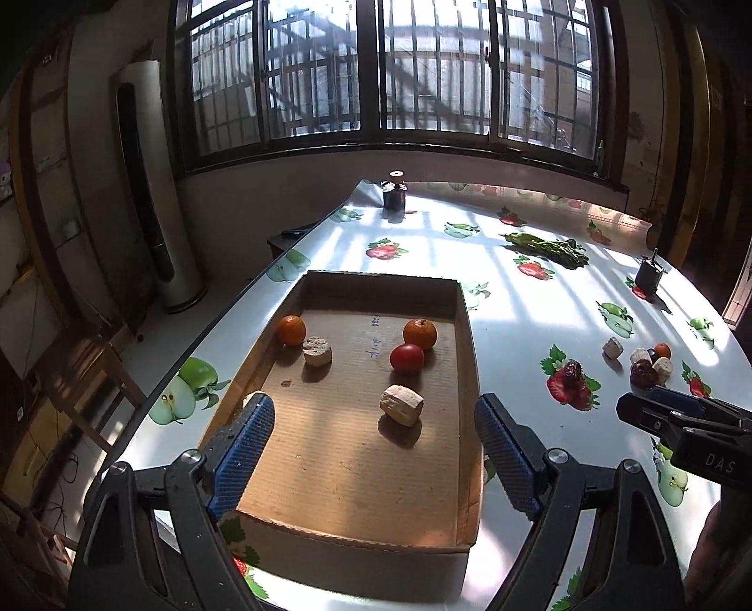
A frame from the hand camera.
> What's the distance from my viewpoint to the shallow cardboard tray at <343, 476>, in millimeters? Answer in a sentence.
The shallow cardboard tray at <343, 476> has a depth from the camera of 196 mm.
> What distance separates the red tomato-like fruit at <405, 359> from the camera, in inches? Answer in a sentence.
The estimated depth of the red tomato-like fruit at <405, 359> from the camera is 10.3 in.
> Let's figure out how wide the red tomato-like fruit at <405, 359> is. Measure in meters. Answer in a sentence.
The physical width of the red tomato-like fruit at <405, 359> comes out to 0.032 m.
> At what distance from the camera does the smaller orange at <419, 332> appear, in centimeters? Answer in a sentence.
The smaller orange at <419, 332> appears at a camera distance of 28.6 cm.
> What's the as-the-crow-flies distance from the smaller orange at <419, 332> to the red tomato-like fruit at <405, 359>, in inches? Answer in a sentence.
distance from the smaller orange at <419, 332> to the red tomato-like fruit at <405, 359> is roughly 1.5 in
